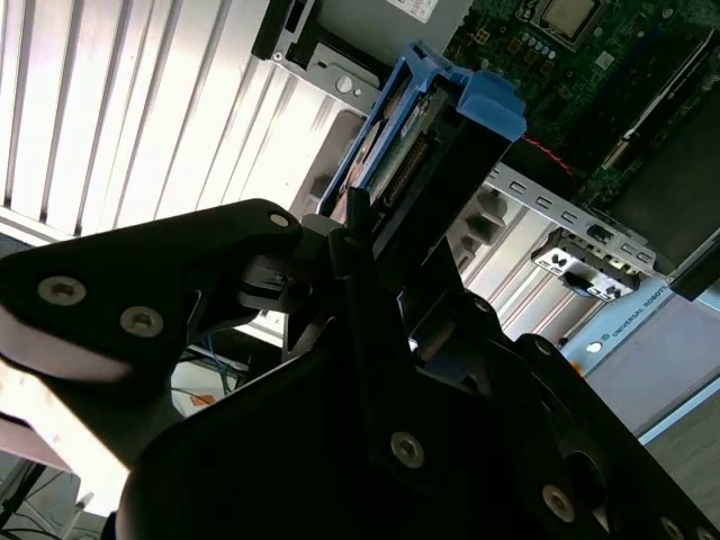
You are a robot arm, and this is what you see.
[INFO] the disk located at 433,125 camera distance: 5.2 inches
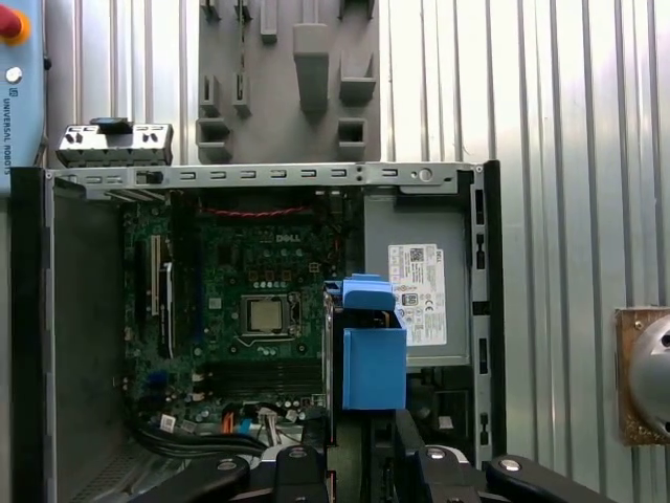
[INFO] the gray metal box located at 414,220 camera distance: 12.6 inches
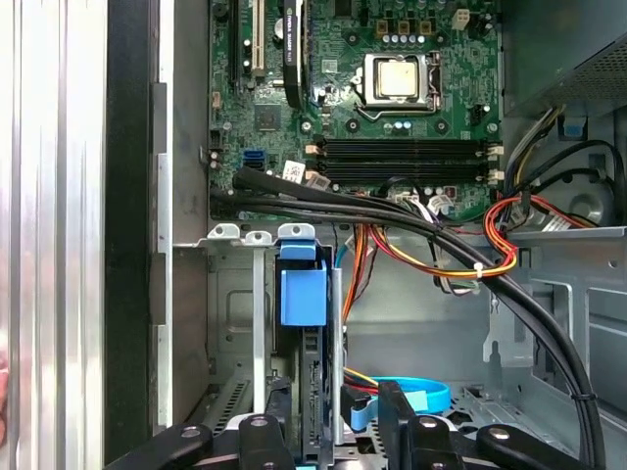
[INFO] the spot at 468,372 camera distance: 13.3 inches
